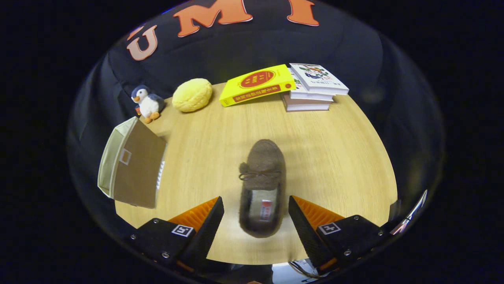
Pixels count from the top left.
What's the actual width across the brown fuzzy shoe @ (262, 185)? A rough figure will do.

3 inches.

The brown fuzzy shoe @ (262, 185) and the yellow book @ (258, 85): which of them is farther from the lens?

The yellow book.

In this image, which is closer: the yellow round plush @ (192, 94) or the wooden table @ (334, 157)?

The wooden table.

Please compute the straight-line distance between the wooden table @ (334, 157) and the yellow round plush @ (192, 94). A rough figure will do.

20 inches.

